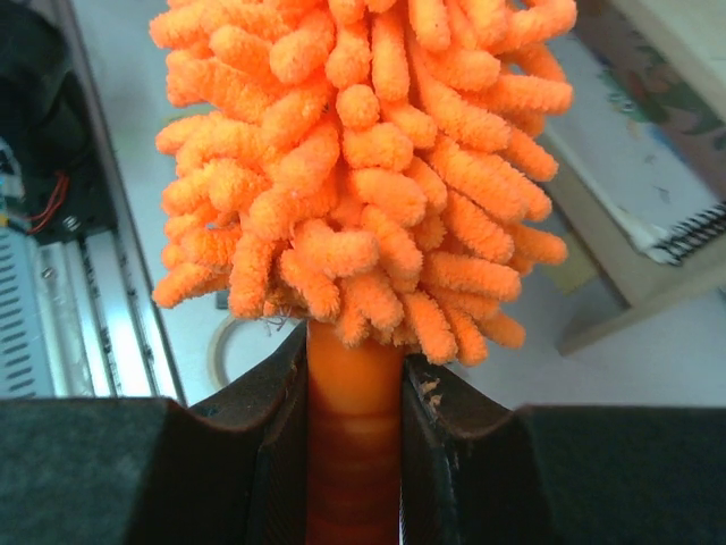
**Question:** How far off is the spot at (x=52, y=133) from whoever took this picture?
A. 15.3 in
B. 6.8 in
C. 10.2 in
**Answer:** A

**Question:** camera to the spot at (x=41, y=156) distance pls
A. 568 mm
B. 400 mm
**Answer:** B

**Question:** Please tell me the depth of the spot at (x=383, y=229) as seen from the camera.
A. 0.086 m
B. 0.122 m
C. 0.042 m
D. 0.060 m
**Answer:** A

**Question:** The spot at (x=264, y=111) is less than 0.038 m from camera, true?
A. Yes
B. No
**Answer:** B

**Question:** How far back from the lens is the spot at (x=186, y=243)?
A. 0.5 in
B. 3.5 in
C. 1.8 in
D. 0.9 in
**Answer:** B

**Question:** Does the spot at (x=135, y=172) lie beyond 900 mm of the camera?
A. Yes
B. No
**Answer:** B

